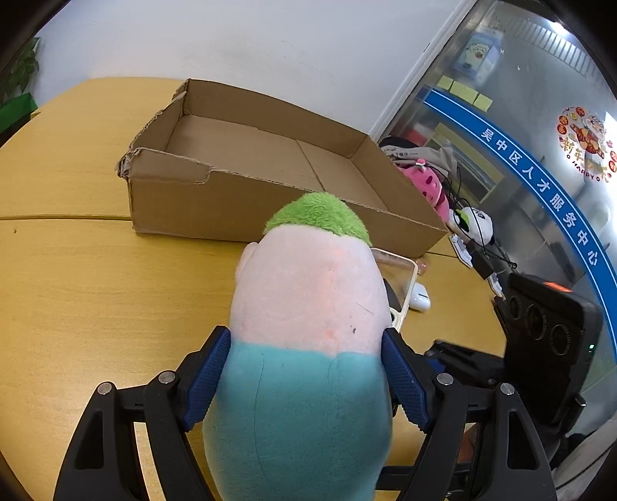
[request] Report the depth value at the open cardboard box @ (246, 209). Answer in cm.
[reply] It's roughly 18.7 centimetres from the lens.
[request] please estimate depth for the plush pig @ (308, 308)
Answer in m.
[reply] The depth is 0.097 metres.
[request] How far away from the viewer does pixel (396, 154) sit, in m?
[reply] It's about 0.671 metres away.
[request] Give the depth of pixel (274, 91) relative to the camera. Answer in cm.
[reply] 74.6 centimetres, roughly.
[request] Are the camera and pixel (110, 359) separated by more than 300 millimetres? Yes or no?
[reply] no
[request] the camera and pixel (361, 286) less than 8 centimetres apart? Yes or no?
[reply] no
